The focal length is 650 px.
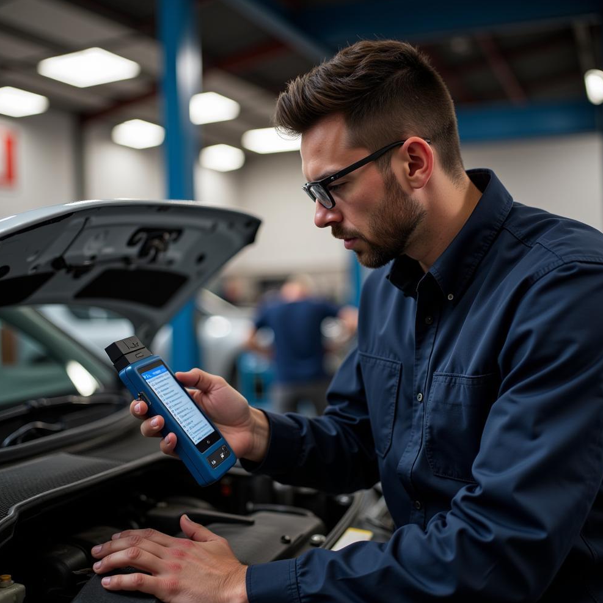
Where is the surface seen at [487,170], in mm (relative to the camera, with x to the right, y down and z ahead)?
(403, -285, 1401)

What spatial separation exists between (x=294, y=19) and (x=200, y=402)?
190 inches

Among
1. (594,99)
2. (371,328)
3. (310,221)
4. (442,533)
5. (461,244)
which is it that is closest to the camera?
(442,533)

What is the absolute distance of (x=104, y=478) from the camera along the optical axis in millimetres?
1353

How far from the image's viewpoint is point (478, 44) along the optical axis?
8007mm

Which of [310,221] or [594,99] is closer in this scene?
[594,99]

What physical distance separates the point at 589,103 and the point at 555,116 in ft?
1.25

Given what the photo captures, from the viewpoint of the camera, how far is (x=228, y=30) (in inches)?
279

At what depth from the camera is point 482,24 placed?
5.00 metres

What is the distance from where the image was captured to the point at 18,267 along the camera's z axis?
1318mm

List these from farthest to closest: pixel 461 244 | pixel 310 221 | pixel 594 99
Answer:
pixel 310 221, pixel 594 99, pixel 461 244

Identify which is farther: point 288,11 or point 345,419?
point 288,11

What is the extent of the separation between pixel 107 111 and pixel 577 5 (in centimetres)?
697

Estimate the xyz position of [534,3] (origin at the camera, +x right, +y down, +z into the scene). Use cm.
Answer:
(174, -222, 480)

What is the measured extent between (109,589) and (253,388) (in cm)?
550

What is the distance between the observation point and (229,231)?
1.73 meters

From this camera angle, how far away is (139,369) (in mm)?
1247

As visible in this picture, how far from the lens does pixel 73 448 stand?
1.65 metres

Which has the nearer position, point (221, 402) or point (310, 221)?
point (221, 402)

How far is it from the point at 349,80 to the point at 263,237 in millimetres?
12125

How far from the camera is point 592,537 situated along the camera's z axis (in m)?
1.10

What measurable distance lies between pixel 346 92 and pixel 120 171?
1004cm

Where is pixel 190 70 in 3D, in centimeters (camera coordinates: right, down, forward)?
(-70, -146, 408)
